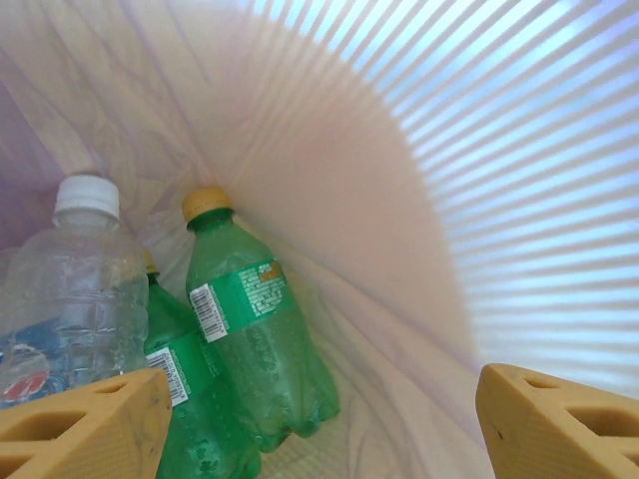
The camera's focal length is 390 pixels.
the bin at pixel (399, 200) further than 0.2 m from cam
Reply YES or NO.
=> NO
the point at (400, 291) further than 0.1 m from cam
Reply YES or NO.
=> YES
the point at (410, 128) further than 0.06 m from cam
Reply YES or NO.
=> YES
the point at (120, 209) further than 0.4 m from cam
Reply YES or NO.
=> NO
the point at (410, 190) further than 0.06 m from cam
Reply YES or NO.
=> YES
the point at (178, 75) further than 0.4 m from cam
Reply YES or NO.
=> NO
